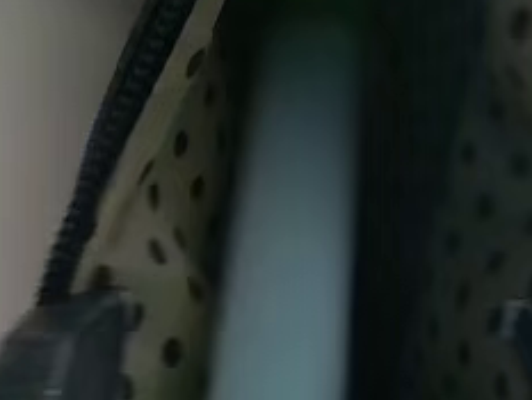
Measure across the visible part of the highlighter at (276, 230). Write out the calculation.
Physical span: about 1.8 cm
Opposite edges: (232, 228), (355, 236)
Span in the image = sqrt((355 - 232)^2 + (236 - 228)^2) = 123 px
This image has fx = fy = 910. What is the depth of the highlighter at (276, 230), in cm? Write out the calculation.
Depth = focal length * physical span / span in the image = 910 * 1.8 / 123 = 13.3 cm
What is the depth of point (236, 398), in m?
0.118
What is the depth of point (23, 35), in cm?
12.0
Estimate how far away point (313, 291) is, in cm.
12.6
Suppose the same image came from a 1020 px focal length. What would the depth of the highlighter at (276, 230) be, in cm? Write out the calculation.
Depth = focal length * physical span / span in the image = 1020 * 1.8 / 123 = 14.9 cm
